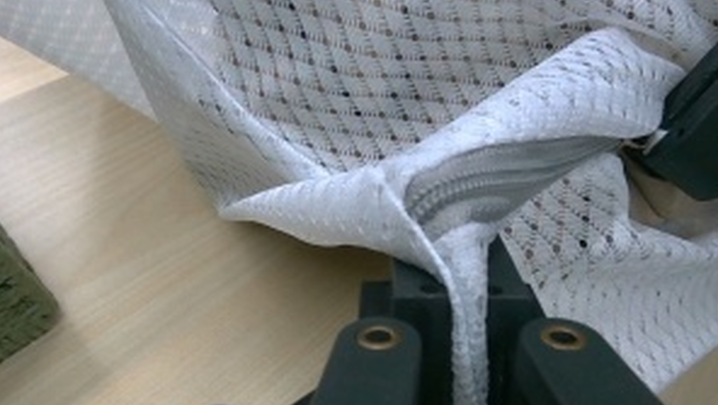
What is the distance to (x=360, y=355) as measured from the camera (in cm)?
6.5

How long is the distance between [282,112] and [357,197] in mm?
97

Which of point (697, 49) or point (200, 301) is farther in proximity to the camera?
point (200, 301)

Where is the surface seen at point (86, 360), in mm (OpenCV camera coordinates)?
(-104, 61, 207)

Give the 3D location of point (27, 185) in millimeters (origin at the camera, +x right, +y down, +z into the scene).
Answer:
(-163, -8, 271)

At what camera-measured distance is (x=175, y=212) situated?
0.847 ft

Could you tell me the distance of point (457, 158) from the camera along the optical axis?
0.294 feet

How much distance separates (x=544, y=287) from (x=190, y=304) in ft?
0.498

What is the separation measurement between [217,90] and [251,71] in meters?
0.013

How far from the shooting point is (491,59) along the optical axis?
0.528ft

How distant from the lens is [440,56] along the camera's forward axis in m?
0.163

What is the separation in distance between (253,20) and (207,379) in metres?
0.129

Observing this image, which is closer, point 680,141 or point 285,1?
point 680,141

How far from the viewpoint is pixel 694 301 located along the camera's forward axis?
0.496 ft

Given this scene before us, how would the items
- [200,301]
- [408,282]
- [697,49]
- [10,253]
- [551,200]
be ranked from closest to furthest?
[408,282], [551,200], [697,49], [10,253], [200,301]

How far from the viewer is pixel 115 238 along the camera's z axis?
24.8cm

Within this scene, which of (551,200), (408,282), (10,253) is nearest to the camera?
(408,282)

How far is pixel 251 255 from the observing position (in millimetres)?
240

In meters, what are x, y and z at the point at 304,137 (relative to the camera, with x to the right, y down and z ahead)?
(-0.018, -0.022, 0.184)

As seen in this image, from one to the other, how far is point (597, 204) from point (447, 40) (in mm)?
67

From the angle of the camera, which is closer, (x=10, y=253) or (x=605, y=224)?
(x=605, y=224)

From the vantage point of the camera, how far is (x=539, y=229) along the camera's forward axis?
122 mm

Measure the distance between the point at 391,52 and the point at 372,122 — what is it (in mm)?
24
